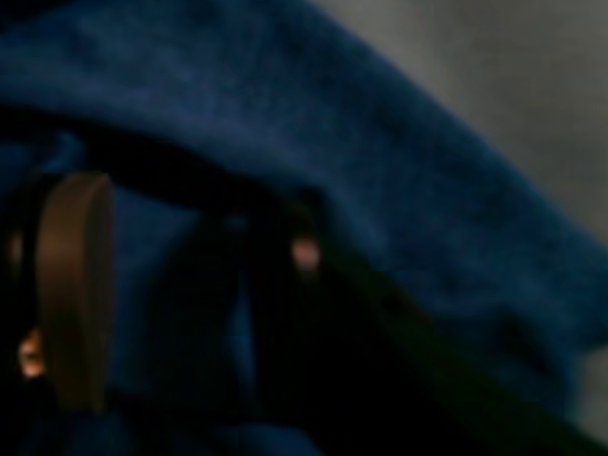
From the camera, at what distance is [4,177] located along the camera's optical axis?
0.338 feet

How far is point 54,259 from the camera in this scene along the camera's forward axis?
81mm

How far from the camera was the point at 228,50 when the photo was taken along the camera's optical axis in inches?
4.39

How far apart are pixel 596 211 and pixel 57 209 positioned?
0.116 m

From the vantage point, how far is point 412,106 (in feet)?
0.397

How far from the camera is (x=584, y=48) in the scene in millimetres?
140

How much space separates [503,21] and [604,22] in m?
0.021

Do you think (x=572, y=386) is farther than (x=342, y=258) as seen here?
Yes

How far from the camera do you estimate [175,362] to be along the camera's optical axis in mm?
112

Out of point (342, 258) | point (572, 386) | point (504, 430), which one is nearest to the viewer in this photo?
point (504, 430)

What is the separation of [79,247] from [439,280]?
0.071m

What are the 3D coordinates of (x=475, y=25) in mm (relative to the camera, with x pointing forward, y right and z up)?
(137, 36, 45)

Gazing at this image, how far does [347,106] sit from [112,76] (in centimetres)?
4.7

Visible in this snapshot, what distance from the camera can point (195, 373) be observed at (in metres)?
0.113

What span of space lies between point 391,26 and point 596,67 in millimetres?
45

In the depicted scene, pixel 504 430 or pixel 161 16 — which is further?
pixel 161 16

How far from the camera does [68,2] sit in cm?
10.4

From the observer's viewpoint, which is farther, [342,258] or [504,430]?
[342,258]

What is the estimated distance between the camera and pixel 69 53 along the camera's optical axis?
0.103m

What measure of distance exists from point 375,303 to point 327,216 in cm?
3.5

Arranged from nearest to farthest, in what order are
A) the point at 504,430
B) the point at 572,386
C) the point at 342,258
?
the point at 504,430 → the point at 342,258 → the point at 572,386

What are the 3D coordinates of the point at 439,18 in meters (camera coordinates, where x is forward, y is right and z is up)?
(0.136, 0.028, 0.046)

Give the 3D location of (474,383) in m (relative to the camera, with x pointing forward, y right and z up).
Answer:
(0.070, 0.019, -0.018)
